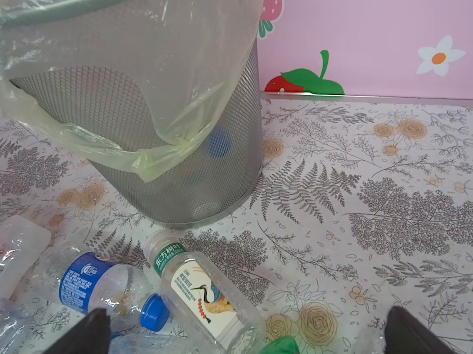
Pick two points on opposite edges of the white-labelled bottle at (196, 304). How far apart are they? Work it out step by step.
Physical size ≈ 6.0 cm
Endpoints: (177, 321), (227, 277)
Size in the image = √((227 - 177)² + (321 - 277)²) = 67 px
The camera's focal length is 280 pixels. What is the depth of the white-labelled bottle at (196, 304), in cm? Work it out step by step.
Distance from the camera = focal length × physical size / size in the image = 280 × 6.0 / 67 = 25.1 cm
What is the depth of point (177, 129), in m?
0.221
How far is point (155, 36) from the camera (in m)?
0.172
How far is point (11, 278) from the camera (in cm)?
33.9
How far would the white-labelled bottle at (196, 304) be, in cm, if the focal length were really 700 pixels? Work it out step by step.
Distance from the camera = focal length × physical size / size in the image = 700 × 6.0 / 67 = 62.7 cm
